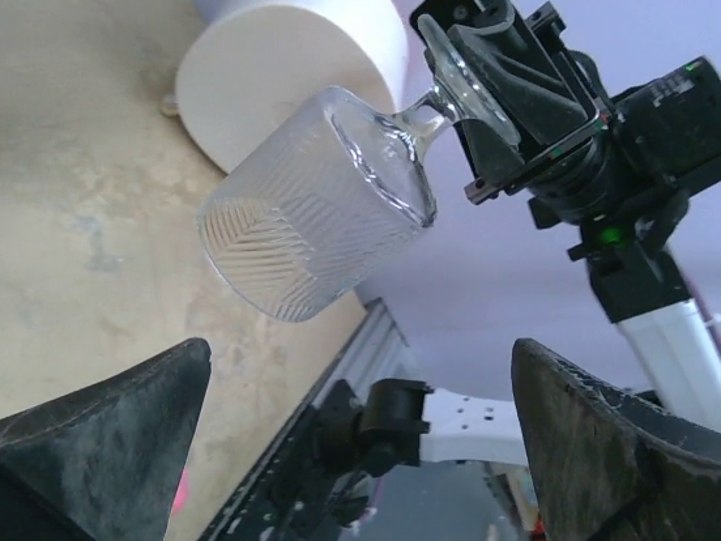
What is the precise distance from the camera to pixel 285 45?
0.492 meters

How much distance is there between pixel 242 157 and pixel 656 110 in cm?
44.9

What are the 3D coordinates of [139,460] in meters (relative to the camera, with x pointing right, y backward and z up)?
(-0.046, -0.108, -0.040)

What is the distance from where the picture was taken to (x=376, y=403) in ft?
1.770

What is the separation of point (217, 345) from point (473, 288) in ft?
1.322

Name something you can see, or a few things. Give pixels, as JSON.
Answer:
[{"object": "glass", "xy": [310, 214]}]

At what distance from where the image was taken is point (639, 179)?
311 millimetres

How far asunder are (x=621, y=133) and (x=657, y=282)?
4.37 inches

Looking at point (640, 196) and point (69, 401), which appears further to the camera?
point (640, 196)

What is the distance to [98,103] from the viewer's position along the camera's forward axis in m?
0.522

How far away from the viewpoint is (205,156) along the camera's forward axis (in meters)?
0.625

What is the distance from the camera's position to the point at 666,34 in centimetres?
55.2

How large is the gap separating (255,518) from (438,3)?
473 mm

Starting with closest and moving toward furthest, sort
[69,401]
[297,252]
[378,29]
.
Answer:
1. [69,401]
2. [297,252]
3. [378,29]

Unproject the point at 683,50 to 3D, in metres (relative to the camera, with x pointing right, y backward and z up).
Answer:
(0.369, -0.552, 0.252)

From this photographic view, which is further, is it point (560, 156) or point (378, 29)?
point (378, 29)

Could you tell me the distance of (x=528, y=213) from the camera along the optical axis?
27.33 inches

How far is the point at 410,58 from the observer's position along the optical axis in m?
0.671
